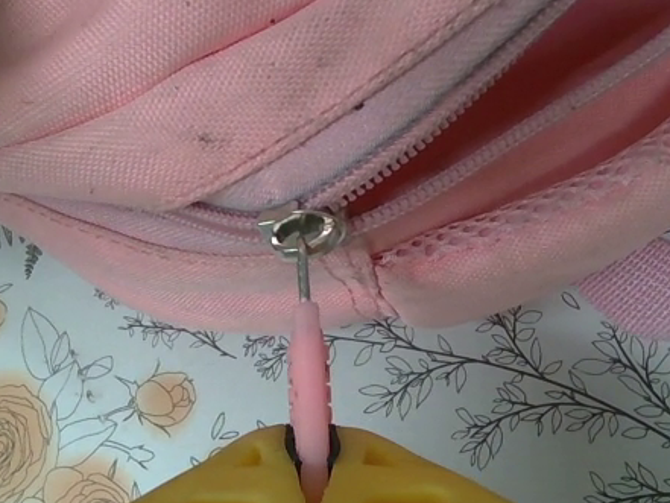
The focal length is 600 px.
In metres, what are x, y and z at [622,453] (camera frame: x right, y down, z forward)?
(0.070, 0.049, 0.148)

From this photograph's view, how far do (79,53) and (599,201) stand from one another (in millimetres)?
101

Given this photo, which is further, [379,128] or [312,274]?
[312,274]

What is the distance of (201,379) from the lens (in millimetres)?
174

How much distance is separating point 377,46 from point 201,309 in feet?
0.224

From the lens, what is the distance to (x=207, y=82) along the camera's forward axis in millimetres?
87

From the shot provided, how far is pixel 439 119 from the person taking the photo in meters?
0.100

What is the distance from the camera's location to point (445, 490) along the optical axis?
72mm

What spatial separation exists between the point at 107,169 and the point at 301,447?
0.052 meters

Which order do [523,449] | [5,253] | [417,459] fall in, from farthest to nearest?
[5,253]
[523,449]
[417,459]

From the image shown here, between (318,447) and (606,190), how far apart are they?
8.1 cm

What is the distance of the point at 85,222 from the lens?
113mm

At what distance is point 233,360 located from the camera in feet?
0.572

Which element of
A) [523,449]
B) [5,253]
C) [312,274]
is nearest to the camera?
[312,274]

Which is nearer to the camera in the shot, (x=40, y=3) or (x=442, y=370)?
(x=40, y=3)

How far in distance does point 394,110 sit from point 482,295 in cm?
5.6

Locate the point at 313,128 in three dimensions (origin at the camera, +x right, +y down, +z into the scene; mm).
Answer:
(-3, -19, 92)

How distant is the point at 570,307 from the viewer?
0.162 meters

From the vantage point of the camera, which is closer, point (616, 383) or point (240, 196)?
point (240, 196)

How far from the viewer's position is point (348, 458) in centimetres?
8.1

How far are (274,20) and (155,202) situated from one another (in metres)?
0.034

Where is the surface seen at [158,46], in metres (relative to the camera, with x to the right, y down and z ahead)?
(-0.026, -0.030, 0.085)

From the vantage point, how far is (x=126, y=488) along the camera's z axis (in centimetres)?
16.8
